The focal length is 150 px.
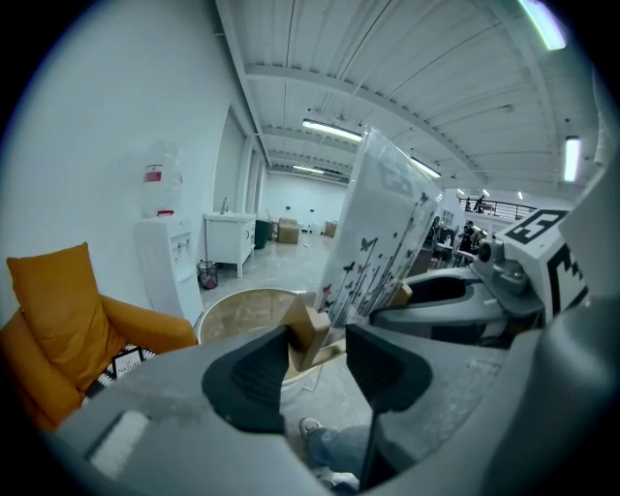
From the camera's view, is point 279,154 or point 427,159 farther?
point 279,154

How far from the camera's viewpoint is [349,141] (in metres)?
3.04

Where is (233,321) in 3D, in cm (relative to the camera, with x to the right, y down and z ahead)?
(-44.8, 40.3, 72.6)

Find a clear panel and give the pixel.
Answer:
(380, 229)

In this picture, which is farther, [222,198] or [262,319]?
[222,198]

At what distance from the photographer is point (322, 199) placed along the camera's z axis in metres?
5.16

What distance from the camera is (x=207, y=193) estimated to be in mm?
1526

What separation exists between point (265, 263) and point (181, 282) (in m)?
1.61

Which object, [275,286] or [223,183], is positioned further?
[223,183]

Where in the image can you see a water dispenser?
(166, 252)

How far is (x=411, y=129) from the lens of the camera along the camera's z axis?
1869 millimetres

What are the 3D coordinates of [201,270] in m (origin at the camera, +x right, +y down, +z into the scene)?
(-1.214, 0.224, 1.375)

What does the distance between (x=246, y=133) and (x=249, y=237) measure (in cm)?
251.4

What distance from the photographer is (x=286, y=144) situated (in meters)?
3.67

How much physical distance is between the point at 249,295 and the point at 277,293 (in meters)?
0.17

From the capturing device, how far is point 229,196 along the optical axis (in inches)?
102.82

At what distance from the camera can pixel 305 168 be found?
462.6 centimetres

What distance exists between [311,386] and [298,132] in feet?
14.01

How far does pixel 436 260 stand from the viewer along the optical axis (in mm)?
3422
